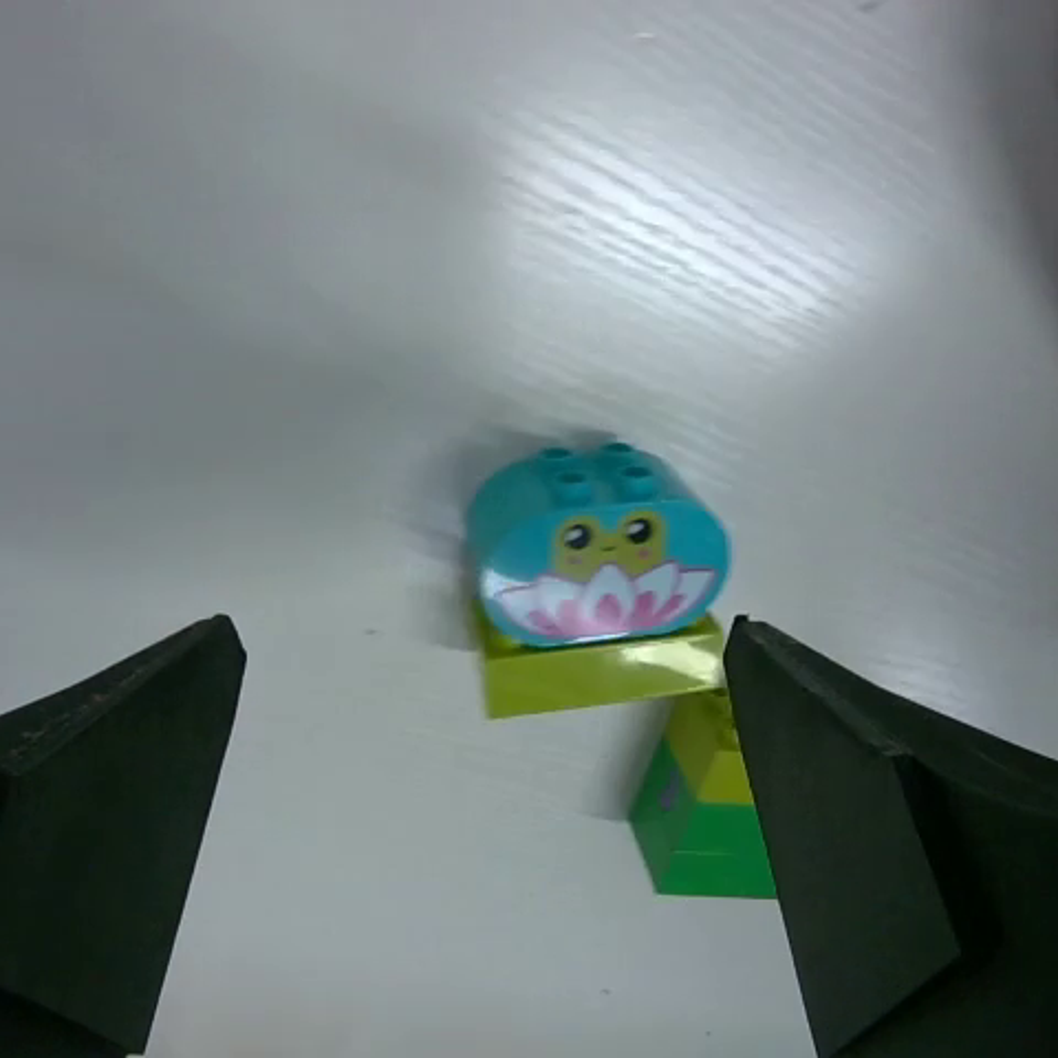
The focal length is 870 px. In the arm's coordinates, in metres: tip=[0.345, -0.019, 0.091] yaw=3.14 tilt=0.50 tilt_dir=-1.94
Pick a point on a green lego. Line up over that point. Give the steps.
Green lego: at (527, 682)
Going straight down, the gripper lands at: (431, 477)
Offset right in the image ≈ 0.020 m
Offset up in the image ≈ -0.047 m
Image right, in the arm's axes = (cos(yaw), sin(yaw)) = (cos(3.14), sin(3.14)) = (-1.000, 0.002)
Image up, in the arm's axes = (-sin(yaw), cos(yaw)) = (-0.002, -1.000)
Move = offset right * image right + offset up * image up = 0.020 * (-1.000, 0.002) + (-0.047) * (-0.002, -1.000) = (-0.020, 0.047) m
New position = tip + move = (0.345, -0.019) + (-0.020, 0.047) = (0.325, 0.028) m
Distance to move = sqrt((-0.020)^2 + 0.047^2) = 0.051 m
Lined up before moving (within 0.02 m)? 0.051 >= 0.02, so no
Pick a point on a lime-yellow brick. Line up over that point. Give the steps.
Lime-yellow brick: at (704, 748)
Going straight down, the gripper lands at: (431, 477)
Offset right in the image ≈ 0.074 m
Offset up in the image ≈ -0.084 m
Image right, in the arm's axes = (cos(yaw), sin(yaw)) = (cos(3.14), sin(3.14)) = (-1.000, 0.002)
Image up, in the arm's axes = (-sin(yaw), cos(yaw)) = (-0.002, -1.000)
Move = offset right * image right + offset up * image up = 0.074 * (-1.000, 0.002) + (-0.084) * (-0.002, -1.000) = (-0.074, 0.084) m
New position = tip + move = (0.345, -0.019) + (-0.074, 0.084) = (0.271, 0.065) m
Distance to move = sqrt((-0.074)^2 + 0.084^2) = 0.112 m
Lined up before moving (within 0.02 m)? 0.112 >= 0.02, so no
